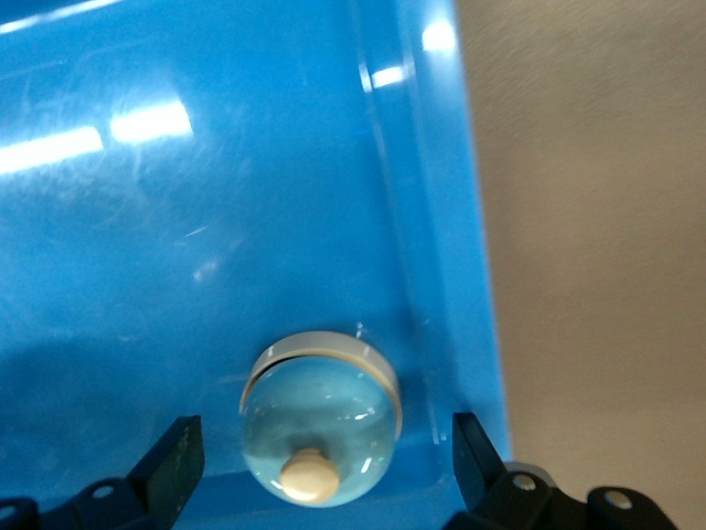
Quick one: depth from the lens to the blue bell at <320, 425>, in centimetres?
14.4 centimetres.
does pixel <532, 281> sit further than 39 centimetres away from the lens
No.
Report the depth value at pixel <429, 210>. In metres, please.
0.121 metres.
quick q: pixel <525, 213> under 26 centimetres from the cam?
Yes.
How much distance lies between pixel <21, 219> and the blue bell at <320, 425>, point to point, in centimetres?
13.5 centimetres.
